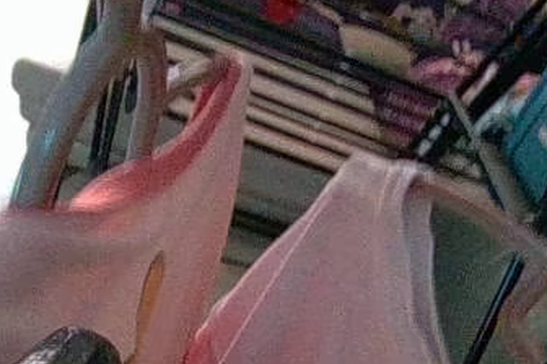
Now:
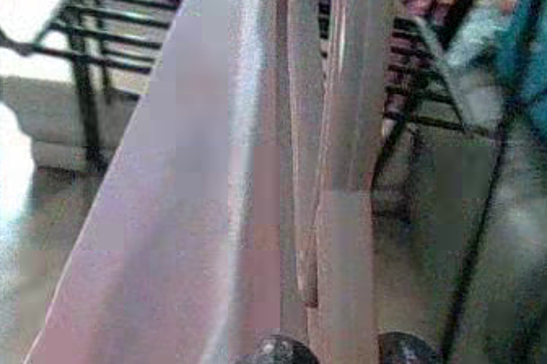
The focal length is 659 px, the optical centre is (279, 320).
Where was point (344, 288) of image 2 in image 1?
moved
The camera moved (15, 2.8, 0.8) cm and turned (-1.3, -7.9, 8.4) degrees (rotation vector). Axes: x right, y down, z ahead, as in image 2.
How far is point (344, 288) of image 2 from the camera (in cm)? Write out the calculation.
Same point in image 1: it moved, so can't triangulate
Estimated depth: about 8.0 cm
